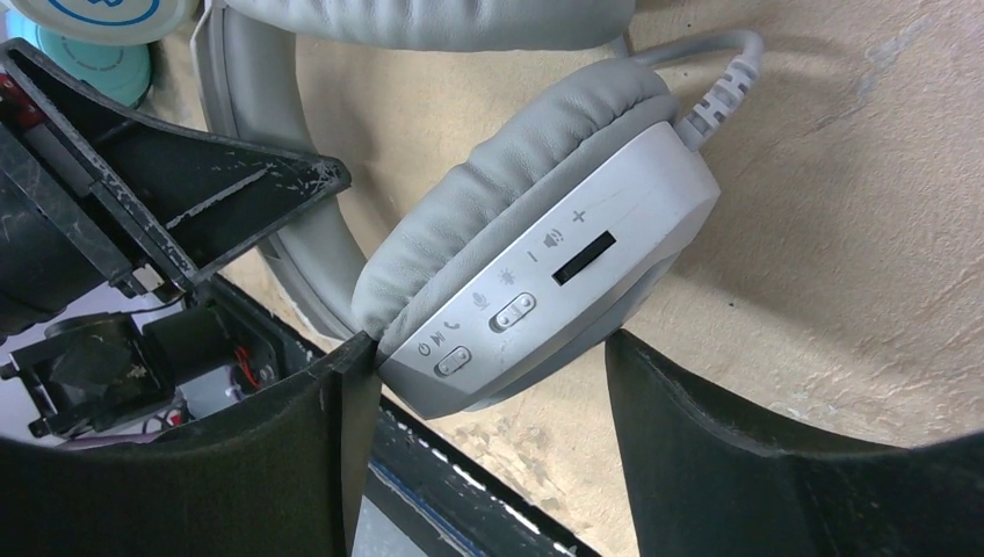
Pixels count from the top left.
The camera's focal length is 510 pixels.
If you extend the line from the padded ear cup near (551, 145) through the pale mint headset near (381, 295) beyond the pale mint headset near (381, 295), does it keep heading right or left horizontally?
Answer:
Left.
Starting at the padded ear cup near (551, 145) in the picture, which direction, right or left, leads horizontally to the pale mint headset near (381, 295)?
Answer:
Left.
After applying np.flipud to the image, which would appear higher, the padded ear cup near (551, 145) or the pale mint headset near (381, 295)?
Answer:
The pale mint headset.
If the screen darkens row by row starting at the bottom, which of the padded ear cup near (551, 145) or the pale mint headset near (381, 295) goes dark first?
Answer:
The pale mint headset.
